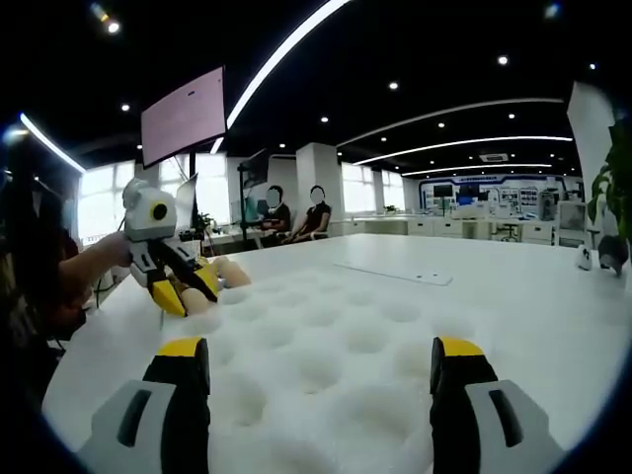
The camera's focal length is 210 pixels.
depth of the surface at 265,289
The camera is 0.27 m from the surface at 265,289.
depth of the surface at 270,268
The camera is 0.53 m from the surface at 270,268.
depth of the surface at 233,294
The camera is 0.26 m from the surface at 233,294.
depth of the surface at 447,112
The camera is 2.67 m from the surface at 447,112.
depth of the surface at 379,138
The camera is 4.47 m from the surface at 379,138.
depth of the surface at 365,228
The camera is 3.37 m from the surface at 365,228.
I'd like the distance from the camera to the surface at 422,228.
About 2.52 m.
